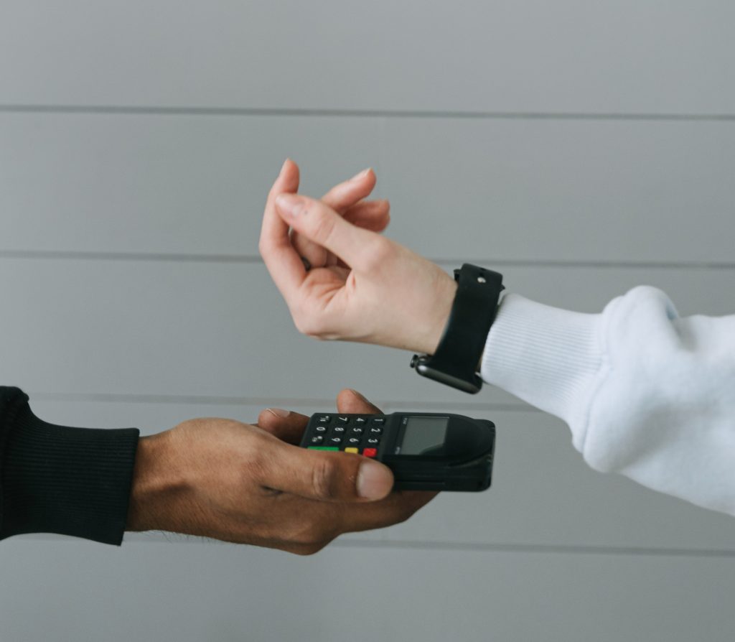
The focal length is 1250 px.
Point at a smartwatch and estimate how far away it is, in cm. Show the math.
Pixel: (464, 331)
Endpoints: (446, 384), (486, 271)
Span in pixels = √((486 - 446)² + (384 - 271)²) = 120 px
Physical span ≈ 7.0 cm
Distance = focal length · physical span / span in pixels = 1250 · 7.0 / 120 = 72.9 cm
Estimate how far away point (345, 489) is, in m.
0.759
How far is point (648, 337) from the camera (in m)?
0.678
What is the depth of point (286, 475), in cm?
77.1
